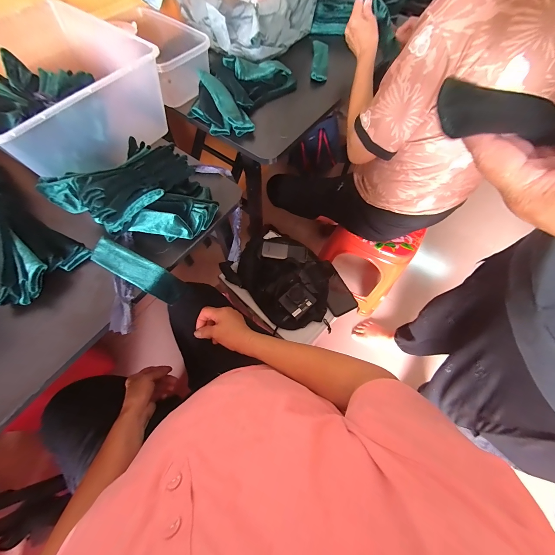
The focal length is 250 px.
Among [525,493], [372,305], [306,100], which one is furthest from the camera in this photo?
[372,305]

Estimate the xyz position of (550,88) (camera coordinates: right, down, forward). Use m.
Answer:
(0.441, -0.305, 0.401)

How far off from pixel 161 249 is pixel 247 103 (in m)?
0.376

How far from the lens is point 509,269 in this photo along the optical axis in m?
0.363

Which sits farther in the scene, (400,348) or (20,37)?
(400,348)

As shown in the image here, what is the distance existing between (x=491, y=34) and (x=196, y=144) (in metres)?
0.687

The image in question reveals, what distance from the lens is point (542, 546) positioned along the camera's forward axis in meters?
0.121

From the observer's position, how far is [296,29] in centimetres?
65.9

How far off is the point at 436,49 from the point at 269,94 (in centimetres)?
34.4

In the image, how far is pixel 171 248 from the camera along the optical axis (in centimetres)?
42.6

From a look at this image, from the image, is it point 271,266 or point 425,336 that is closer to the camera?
point 271,266

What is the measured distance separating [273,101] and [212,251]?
0.857 metres

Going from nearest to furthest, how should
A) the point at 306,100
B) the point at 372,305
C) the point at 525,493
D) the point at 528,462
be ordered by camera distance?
the point at 525,493 < the point at 528,462 < the point at 306,100 < the point at 372,305

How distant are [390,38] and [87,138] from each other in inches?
28.60

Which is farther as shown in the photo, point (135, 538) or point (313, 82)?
point (313, 82)

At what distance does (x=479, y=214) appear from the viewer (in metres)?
1.051

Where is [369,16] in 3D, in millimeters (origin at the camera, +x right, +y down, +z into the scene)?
(211, -597, 570)

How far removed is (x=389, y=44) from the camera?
621 mm

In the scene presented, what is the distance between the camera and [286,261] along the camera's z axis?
26.38 inches

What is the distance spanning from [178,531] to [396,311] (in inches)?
47.45

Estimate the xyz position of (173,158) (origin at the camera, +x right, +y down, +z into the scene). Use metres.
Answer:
(-0.181, -0.207, 0.433)

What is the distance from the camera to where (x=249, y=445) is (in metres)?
0.226

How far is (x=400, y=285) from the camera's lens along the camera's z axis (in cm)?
123.5
